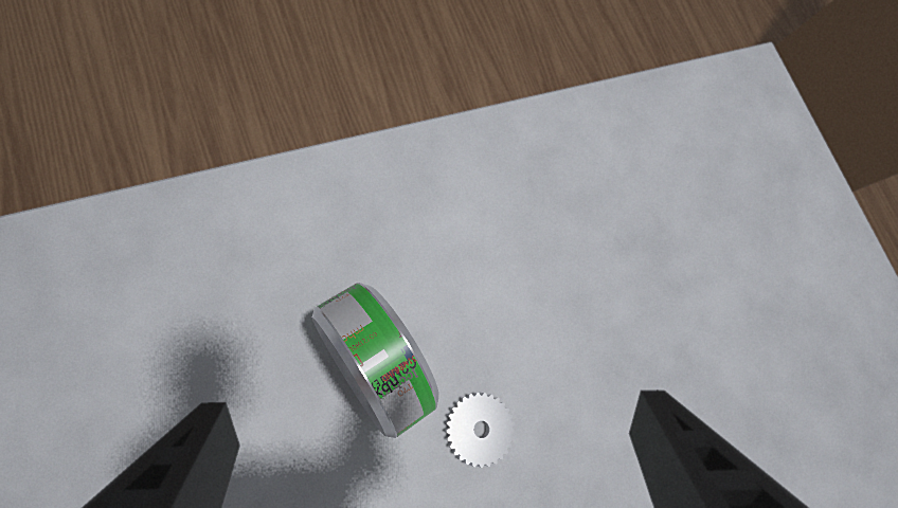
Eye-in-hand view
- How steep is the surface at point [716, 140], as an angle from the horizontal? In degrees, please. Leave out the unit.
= 0
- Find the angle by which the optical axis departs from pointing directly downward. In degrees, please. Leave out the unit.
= 20
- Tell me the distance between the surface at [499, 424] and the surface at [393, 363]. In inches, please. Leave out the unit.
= 4.5
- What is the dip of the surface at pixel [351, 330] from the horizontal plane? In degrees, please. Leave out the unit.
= 24
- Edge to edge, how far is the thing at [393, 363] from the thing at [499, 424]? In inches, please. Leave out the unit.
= 1.0
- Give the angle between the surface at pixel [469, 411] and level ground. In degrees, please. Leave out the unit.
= 0
